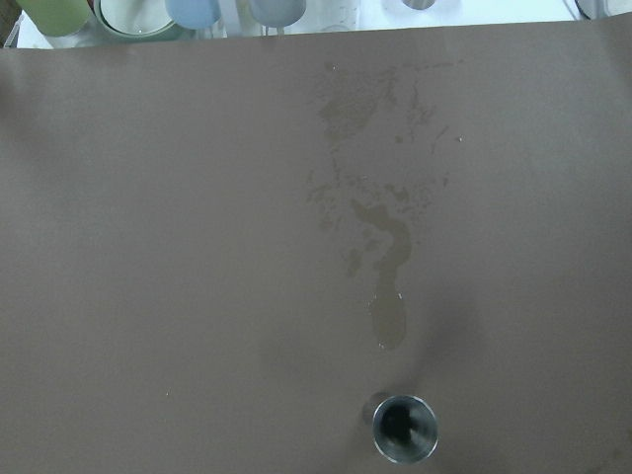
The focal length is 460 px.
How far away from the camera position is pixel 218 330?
461mm

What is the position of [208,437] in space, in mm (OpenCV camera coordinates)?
(-102, 188, 434)

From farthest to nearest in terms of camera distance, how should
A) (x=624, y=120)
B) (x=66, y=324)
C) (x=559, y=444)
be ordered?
1. (x=624, y=120)
2. (x=66, y=324)
3. (x=559, y=444)

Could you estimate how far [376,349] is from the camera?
456 millimetres

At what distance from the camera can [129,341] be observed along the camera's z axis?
0.459m

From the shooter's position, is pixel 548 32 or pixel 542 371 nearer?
pixel 542 371

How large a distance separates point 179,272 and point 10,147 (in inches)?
9.79

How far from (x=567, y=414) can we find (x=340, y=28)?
0.515 meters

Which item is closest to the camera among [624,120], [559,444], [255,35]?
[559,444]

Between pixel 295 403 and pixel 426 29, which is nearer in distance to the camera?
pixel 295 403

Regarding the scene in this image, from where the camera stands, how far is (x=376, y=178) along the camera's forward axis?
1.657 ft

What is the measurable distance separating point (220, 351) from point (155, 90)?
31.0cm

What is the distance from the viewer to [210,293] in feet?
1.548

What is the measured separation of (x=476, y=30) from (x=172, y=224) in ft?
1.398

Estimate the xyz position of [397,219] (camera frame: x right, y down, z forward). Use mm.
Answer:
(87, -21, 492)

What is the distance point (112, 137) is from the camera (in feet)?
1.706

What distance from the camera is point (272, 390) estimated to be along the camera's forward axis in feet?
1.462

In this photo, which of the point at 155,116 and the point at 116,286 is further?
the point at 155,116

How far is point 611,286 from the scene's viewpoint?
471 mm

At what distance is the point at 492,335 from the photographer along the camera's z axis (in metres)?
0.459

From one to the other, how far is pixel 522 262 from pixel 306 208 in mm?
233

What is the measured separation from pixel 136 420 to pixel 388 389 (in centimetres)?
24.3

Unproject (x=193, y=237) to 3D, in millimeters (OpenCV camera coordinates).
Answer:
(-131, -2, 488)
